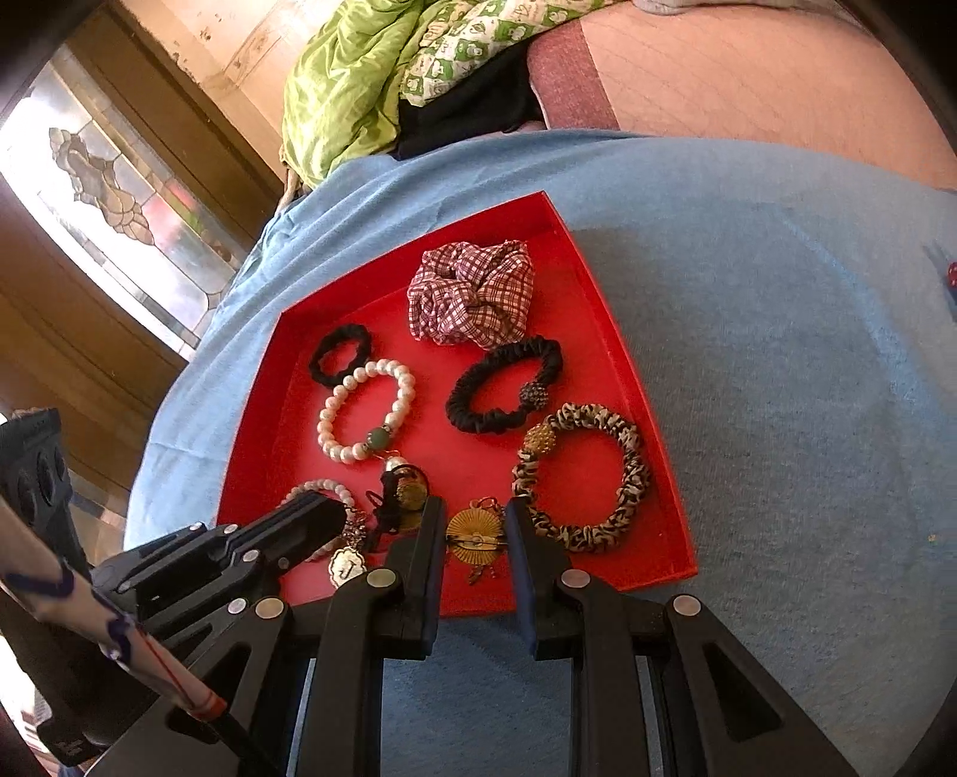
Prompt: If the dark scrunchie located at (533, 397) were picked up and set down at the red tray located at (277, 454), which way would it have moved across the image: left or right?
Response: left

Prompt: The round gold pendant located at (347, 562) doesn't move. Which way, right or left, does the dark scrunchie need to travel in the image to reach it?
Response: left

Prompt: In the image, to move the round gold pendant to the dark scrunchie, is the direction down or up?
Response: up

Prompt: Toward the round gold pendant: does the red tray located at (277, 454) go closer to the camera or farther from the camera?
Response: closer

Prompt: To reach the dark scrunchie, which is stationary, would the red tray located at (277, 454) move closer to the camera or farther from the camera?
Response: closer

